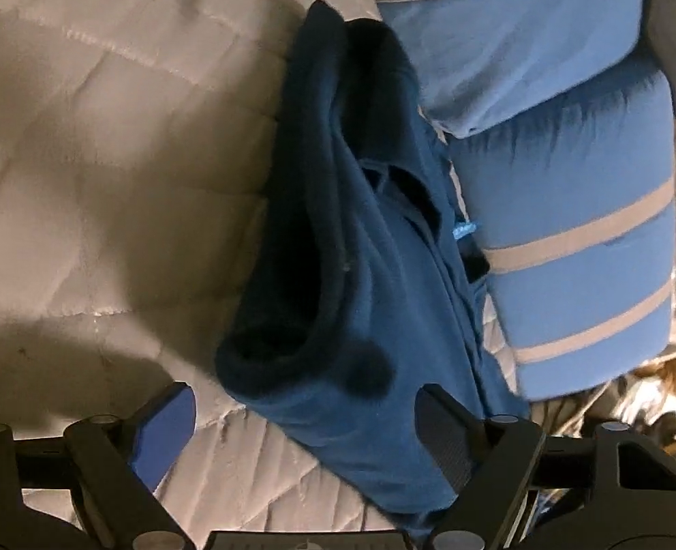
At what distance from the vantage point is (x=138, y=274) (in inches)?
5.73

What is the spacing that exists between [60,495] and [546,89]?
0.57 metres

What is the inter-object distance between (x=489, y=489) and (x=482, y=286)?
0.53 m

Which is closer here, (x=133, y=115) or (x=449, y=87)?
(x=133, y=115)

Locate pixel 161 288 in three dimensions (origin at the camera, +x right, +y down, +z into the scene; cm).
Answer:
(-5.5, 0.4, 15.3)

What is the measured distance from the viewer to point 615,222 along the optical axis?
61.0cm

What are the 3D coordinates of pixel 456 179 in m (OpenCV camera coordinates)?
(0.144, -0.114, 0.593)

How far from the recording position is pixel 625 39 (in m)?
0.48

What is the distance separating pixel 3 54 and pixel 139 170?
5.9 cm

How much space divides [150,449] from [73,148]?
3.37 inches

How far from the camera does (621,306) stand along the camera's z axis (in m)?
0.71

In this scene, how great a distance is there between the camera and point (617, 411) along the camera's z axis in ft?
2.83

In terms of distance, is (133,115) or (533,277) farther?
(533,277)

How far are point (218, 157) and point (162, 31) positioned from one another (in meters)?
0.06

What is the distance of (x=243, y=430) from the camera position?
0.18 m

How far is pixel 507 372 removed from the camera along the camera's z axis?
0.70 m

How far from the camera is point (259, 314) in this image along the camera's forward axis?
0.575ft

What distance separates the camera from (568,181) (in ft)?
1.87

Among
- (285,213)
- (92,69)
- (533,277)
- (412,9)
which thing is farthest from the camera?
(533,277)

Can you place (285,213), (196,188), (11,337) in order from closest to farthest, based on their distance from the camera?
1. (11,337)
2. (196,188)
3. (285,213)

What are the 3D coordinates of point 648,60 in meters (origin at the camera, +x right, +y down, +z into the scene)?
(0.392, -0.266, 0.508)

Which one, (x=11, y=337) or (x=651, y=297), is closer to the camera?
(x=11, y=337)

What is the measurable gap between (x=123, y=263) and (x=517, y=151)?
1.687 feet
